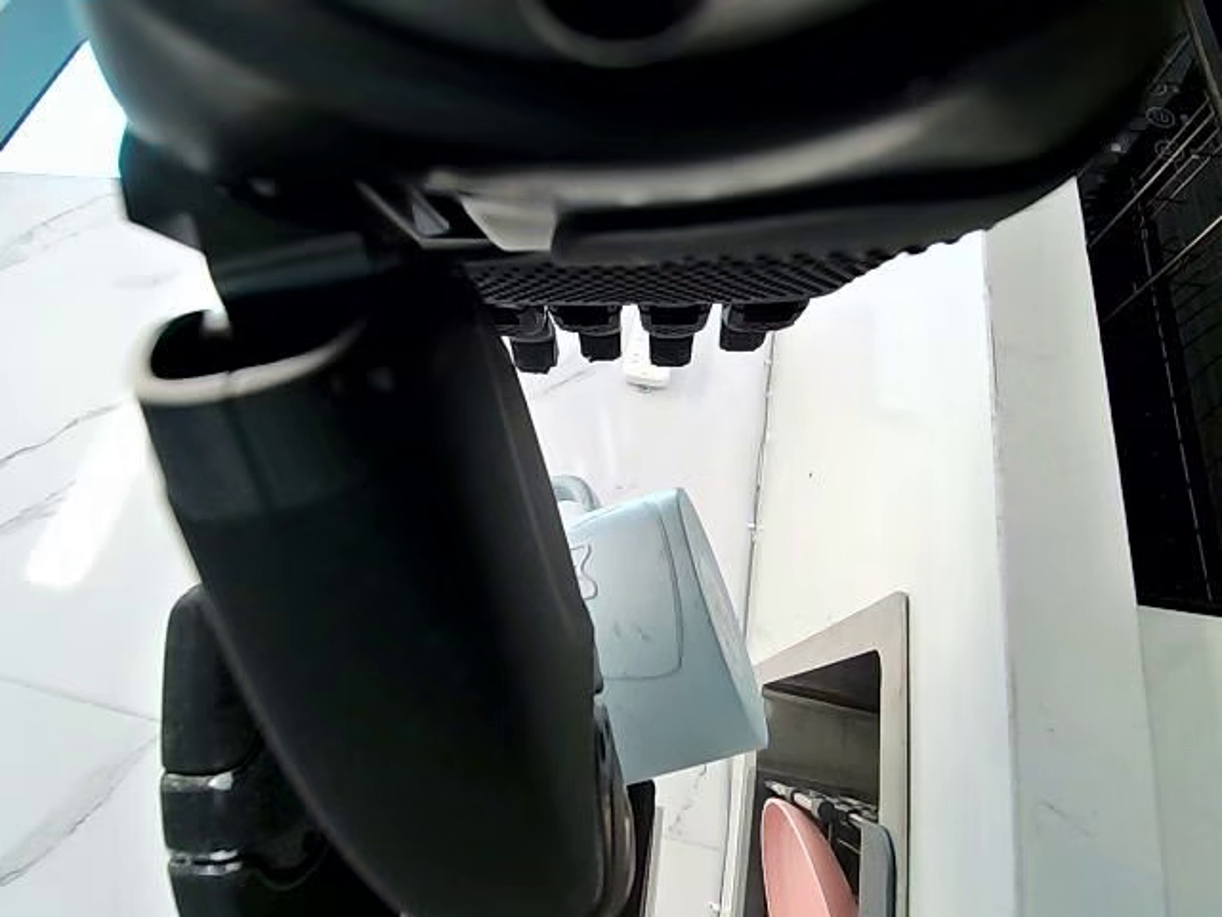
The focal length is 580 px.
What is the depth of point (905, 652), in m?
0.27
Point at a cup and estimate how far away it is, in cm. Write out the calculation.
Location: (659, 631)
Opposite edges: (636, 500), (700, 765)
Apparent span = √((700 - 636)² + (765 - 500)²) = 273 px
Real span ≈ 7.7 cm
Distance = focal length × real span / apparent span = 580 × 7.7 / 273 = 16.4 cm
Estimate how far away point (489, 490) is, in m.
0.06
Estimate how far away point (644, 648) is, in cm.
16.2
